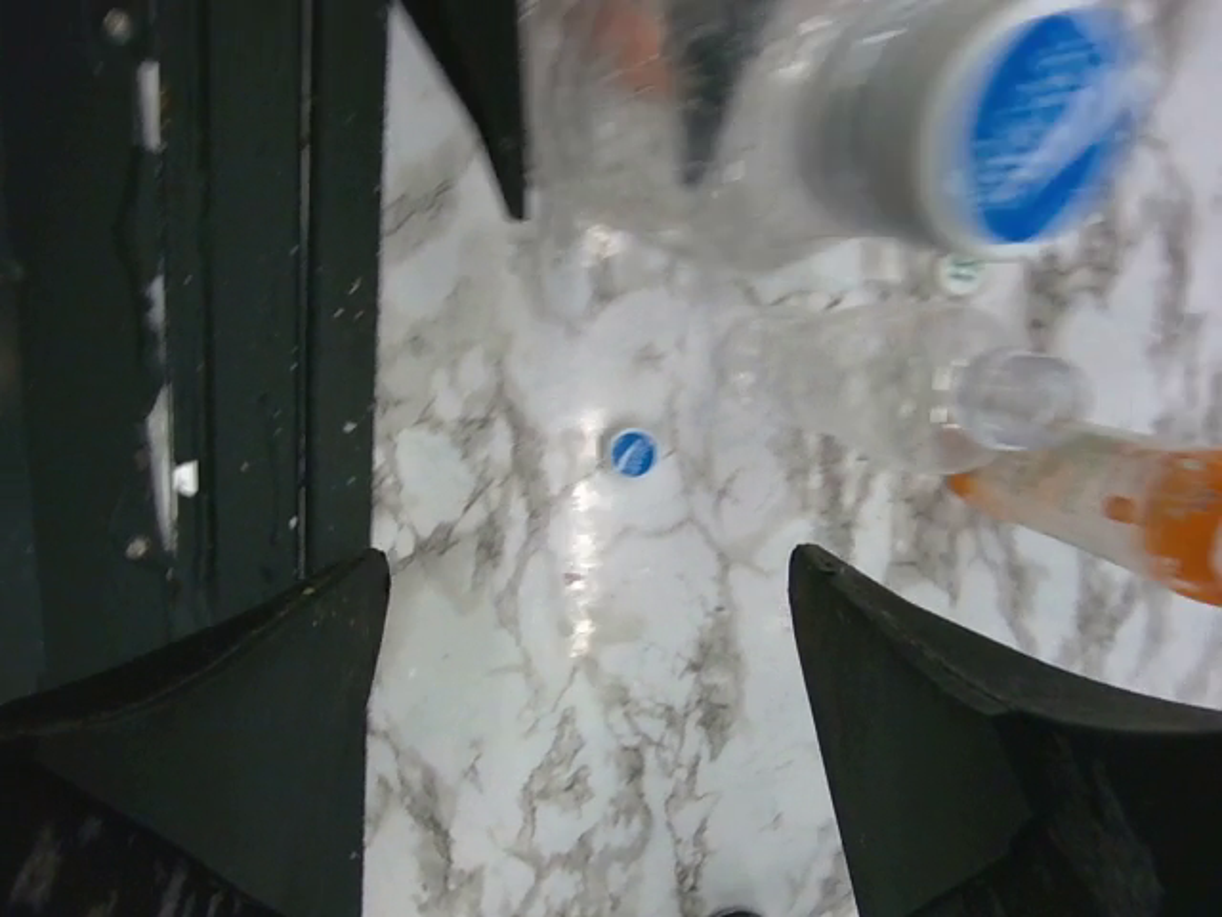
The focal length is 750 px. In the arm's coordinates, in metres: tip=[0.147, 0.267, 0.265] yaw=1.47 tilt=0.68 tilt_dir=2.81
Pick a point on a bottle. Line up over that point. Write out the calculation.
Bottle: at (1135, 501)
Going straight down, the gripper lands at: (514, 400)
Gap right in the image ≈ 0.249 m
Gap up in the image ≈ -0.034 m
Image right, in the arm's axes = (cos(yaw), sin(yaw)) = (cos(1.47), sin(1.47)) = (0.101, 0.995)
Image up, in the arm's axes = (-sin(yaw), cos(yaw)) = (-0.995, 0.101)
Move = gap right · image right + gap up · image up = 0.249 · (0.101, 0.995) + (-0.034) · (-0.995, 0.101) = (0.059, 0.244) m
Goal = tip + move = (0.147, 0.267) + (0.059, 0.244) = (0.206, 0.511) m
Length of the move = √(0.059² + 0.244²) = 0.251 m
Lined up already (within 0.02 m)? 0.251 ≥ 0.02, so no
